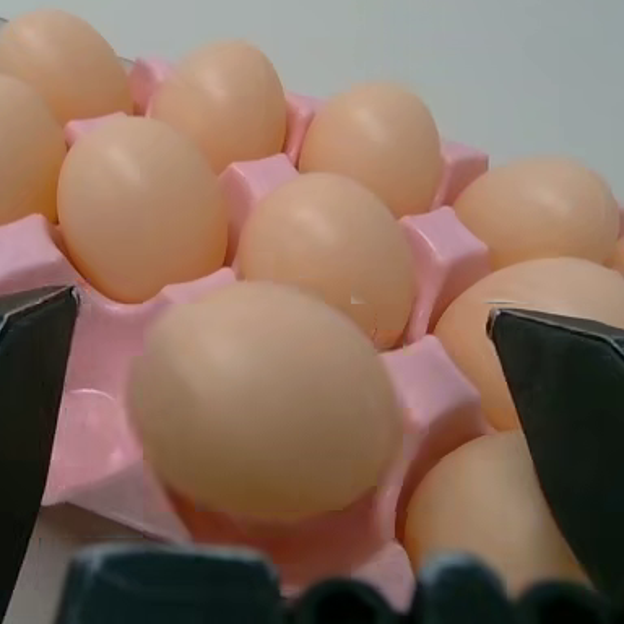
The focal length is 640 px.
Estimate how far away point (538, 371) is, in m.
0.090
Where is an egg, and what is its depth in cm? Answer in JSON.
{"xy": [267, 415], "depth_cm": 10.3}
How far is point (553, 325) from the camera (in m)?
0.087
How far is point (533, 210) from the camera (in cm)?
16.5
